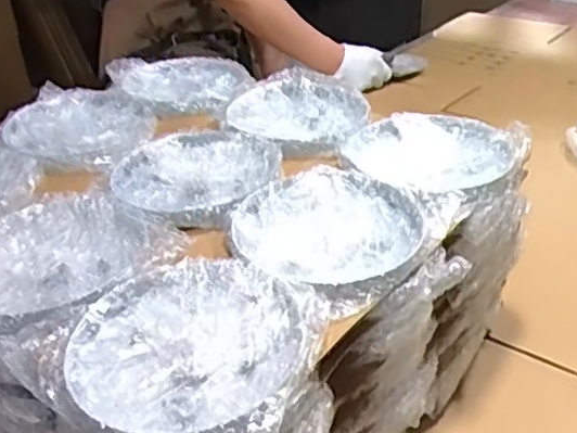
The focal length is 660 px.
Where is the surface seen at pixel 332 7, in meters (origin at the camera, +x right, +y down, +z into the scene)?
(0.117, -0.557, 1.760)

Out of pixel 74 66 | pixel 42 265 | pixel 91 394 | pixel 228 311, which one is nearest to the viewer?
pixel 91 394

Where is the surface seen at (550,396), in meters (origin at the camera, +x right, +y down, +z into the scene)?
(0.228, 0.157, 0.574)

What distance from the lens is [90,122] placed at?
0.64 meters

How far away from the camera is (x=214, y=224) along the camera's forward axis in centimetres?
49.0

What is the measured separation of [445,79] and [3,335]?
949 millimetres

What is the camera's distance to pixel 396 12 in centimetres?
191.8

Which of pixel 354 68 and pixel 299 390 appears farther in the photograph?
pixel 354 68

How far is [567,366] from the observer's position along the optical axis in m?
0.61

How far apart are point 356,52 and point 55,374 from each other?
2.835ft

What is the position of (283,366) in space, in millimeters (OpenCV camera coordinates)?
(-3, 82, 363)

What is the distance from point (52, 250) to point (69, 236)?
1.7 centimetres

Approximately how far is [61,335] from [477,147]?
0.37 metres

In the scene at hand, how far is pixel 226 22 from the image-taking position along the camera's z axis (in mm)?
1115

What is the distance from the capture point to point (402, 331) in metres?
0.44

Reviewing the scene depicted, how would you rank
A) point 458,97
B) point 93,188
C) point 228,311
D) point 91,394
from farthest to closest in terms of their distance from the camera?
point 458,97, point 93,188, point 228,311, point 91,394

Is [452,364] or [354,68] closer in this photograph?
[452,364]

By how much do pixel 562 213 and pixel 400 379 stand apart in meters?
0.42

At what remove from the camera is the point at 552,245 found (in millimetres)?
735

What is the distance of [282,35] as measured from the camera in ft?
3.58

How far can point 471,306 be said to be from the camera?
0.54 meters

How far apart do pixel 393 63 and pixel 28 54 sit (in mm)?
1423

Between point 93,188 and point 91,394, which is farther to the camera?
point 93,188
